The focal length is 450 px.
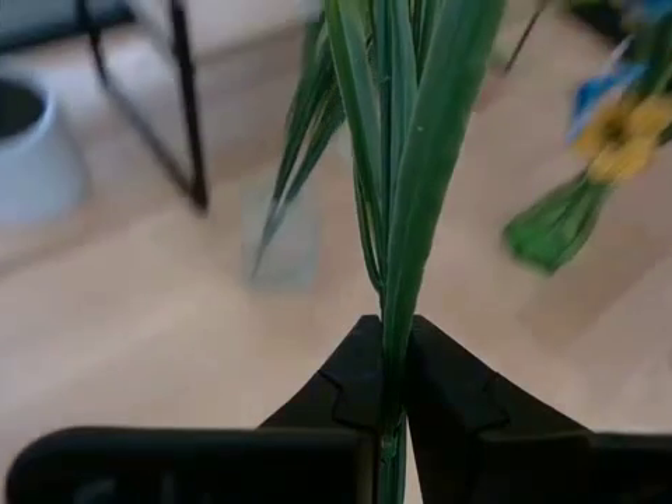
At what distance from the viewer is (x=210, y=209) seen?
0.389 meters

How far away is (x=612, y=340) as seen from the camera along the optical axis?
0.378m

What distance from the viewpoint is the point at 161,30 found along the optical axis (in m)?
0.270

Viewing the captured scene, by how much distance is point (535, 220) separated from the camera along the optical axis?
0.390 m

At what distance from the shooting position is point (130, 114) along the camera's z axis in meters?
0.432

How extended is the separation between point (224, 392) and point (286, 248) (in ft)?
0.415

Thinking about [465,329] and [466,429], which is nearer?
[466,429]

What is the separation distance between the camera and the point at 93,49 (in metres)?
0.436

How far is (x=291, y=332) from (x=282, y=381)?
0.125 feet

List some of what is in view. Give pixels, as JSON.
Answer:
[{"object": "thin green stems", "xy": [389, 367]}]

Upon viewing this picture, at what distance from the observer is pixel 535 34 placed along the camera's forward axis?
24.04 inches

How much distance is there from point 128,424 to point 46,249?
0.154 meters

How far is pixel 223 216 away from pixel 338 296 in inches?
4.73

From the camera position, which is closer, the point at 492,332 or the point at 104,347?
the point at 104,347

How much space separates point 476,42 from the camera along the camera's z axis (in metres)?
0.074

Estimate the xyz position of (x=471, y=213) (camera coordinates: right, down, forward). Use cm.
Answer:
(12.8, -3.6, 42.9)

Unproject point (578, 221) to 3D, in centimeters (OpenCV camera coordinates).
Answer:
(19.8, -2.5, 36.9)

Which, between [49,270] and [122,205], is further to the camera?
[122,205]
